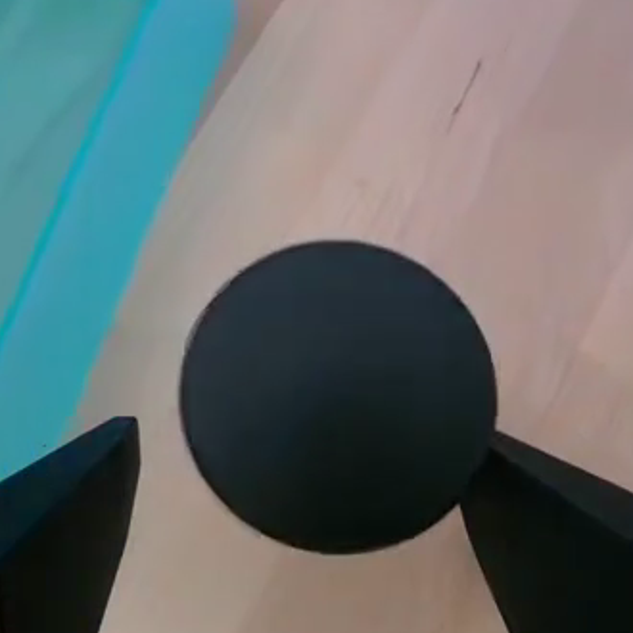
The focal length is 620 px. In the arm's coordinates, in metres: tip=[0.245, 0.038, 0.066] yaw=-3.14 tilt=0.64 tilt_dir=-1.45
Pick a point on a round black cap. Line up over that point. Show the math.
Round black cap: at (340, 394)
Going straight down, the gripper lands at: (293, 446)
Error right in the picture ≈ 0.007 m
Error up in the picture ≈ 0.004 m
Picture right, in the arm's axes = (cos(yaw), sin(yaw)) = (cos(-3.14), sin(-3.14)) = (-1.000, -0.002)
Picture up, in the arm's axes = (-sin(yaw), cos(yaw)) = (0.002, -1.000)
Move = error right × picture right + error up × picture up = 0.007 × (-1.000, -0.002) + 0.004 × (0.002, -1.000) = (-0.007, -0.004) m
Goal = tip + move = (0.245, 0.038) + (-0.007, -0.004) = (0.238, 0.034) m
Length of the move = √((-0.007)² + (-0.004)²) = 0.008 m
Lined up before moving (within 0.02 m)? 0.008 < 0.02, so yes
